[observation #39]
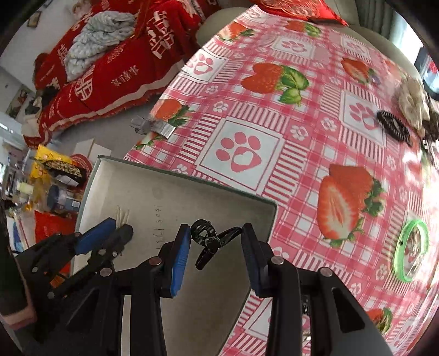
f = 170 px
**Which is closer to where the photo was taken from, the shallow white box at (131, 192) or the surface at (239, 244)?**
surface at (239, 244)

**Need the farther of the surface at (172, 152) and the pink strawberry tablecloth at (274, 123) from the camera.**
surface at (172, 152)

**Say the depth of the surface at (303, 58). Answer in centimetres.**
18.3

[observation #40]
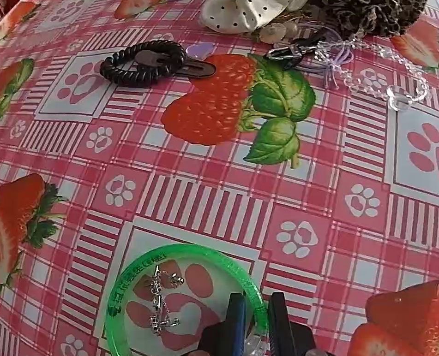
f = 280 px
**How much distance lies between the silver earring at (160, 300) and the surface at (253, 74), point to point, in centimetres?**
14.3

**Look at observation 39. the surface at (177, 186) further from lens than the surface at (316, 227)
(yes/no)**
yes

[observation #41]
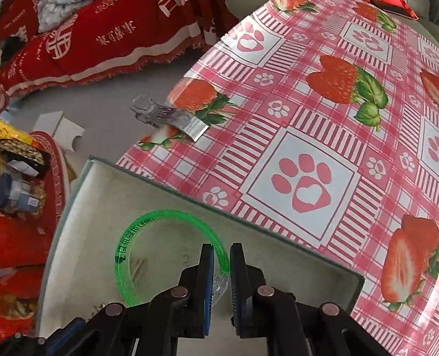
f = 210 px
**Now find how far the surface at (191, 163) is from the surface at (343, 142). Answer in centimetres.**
12.7

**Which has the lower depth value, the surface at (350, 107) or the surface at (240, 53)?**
surface at (350, 107)

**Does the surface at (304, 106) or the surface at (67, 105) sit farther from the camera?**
surface at (67, 105)

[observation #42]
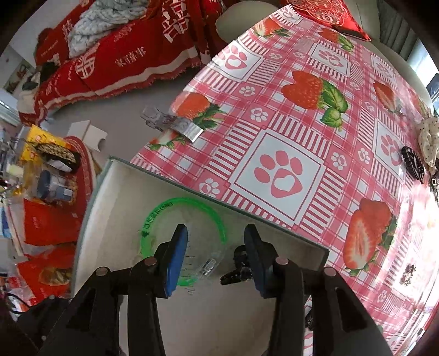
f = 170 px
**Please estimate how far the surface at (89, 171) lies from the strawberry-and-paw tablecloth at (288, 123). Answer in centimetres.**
58.2

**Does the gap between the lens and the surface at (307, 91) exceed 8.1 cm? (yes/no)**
yes

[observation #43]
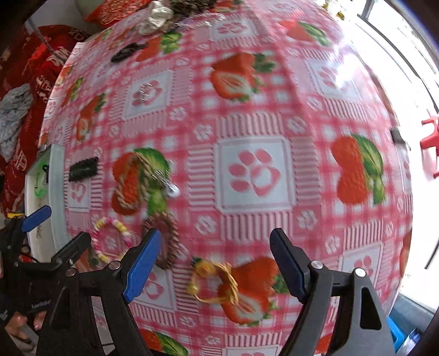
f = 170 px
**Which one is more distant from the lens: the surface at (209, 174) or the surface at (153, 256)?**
surface at (209, 174)

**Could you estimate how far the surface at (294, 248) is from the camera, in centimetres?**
8.2

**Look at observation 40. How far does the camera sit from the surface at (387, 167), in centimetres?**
13.8

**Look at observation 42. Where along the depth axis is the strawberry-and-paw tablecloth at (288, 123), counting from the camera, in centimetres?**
15.5

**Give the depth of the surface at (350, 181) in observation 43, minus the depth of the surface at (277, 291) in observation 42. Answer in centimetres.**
7.1

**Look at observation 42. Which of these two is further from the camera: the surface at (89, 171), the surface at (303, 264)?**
surface at (89, 171)

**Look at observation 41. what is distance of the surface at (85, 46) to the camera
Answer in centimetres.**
72.8

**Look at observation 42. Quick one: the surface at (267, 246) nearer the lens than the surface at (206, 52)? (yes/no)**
yes

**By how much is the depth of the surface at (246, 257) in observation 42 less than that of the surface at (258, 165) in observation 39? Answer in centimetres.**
3.9

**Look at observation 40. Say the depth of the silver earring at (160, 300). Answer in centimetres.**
12.6

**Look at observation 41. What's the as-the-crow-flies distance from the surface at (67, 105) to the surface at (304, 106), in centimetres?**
142.9

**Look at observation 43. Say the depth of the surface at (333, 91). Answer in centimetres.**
14.5

